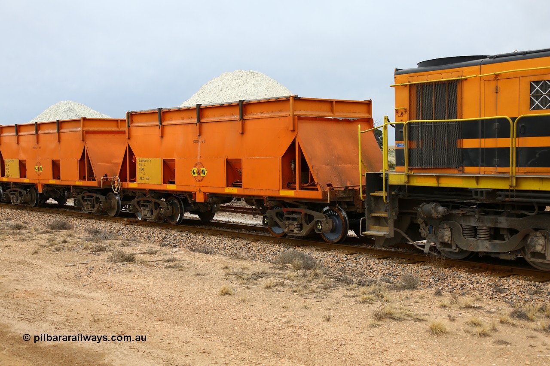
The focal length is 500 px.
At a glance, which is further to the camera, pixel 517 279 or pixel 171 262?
pixel 171 262

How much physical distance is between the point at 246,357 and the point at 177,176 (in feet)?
33.0

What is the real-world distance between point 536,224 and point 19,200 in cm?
2103

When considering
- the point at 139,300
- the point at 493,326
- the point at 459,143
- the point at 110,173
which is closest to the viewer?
the point at 493,326

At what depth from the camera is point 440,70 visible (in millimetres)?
9234

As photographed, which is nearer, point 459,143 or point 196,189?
point 459,143

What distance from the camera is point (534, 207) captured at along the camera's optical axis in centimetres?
834

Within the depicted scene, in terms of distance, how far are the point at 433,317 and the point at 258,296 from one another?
2450 mm

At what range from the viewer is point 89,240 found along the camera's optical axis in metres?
12.1

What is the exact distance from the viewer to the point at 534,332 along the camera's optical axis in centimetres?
573

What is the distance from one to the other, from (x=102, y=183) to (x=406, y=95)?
1157cm

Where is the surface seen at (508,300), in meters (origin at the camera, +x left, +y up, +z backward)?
(-3.33, -1.68, -7.16)

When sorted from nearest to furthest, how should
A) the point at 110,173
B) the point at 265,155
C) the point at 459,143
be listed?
the point at 459,143 → the point at 265,155 → the point at 110,173

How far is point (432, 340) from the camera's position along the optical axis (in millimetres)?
5496

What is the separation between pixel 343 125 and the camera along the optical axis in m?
12.8

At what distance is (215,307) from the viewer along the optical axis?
6.81 meters

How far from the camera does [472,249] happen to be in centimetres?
880

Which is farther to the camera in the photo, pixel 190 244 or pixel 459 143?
pixel 190 244

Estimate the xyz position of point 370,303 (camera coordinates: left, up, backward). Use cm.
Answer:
(-132, -166, -693)

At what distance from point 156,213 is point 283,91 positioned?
5125 cm

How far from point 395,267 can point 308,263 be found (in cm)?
165

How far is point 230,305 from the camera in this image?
6891 millimetres

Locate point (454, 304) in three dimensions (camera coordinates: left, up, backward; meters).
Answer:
(-2.45, -1.66, -6.86)
